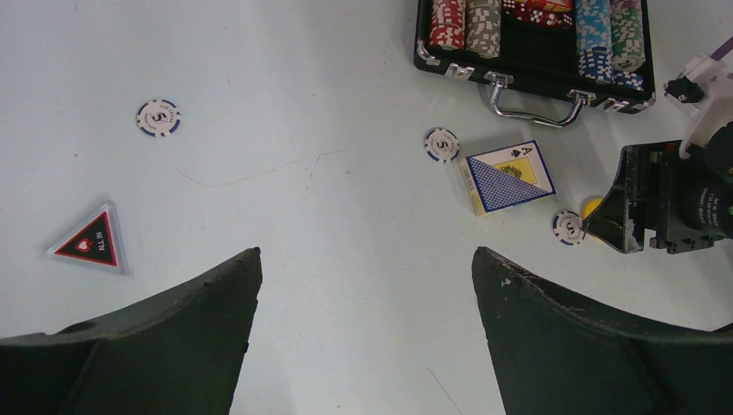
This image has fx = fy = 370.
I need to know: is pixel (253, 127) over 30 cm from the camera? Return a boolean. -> true
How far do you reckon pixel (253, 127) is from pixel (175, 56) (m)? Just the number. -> 0.114
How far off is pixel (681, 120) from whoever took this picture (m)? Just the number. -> 0.489
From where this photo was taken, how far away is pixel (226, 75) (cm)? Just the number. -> 39.5
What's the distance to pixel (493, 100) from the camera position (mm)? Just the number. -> 428
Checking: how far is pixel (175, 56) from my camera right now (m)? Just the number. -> 0.391
